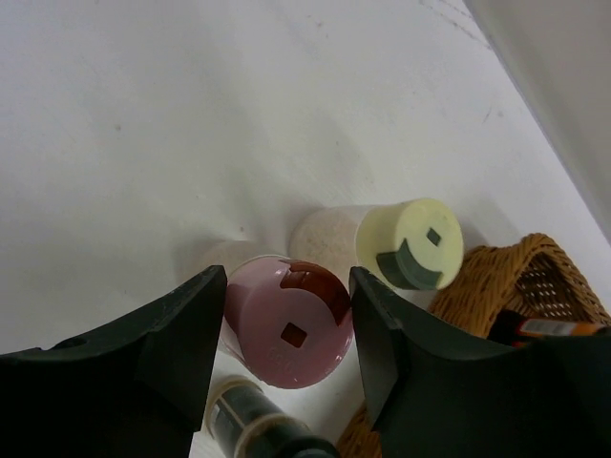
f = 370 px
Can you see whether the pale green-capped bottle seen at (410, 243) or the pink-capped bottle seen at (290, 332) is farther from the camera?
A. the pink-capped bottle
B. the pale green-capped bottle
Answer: B
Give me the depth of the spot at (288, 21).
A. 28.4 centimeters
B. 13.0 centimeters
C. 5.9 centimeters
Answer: A
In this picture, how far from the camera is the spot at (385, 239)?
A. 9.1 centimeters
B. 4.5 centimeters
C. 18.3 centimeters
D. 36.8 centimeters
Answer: C
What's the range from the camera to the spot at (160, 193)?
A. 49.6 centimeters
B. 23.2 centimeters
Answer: B
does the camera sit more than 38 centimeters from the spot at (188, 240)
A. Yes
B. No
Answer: B
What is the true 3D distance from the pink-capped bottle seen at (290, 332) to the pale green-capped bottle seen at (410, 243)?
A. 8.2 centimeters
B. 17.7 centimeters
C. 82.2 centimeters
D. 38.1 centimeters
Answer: A
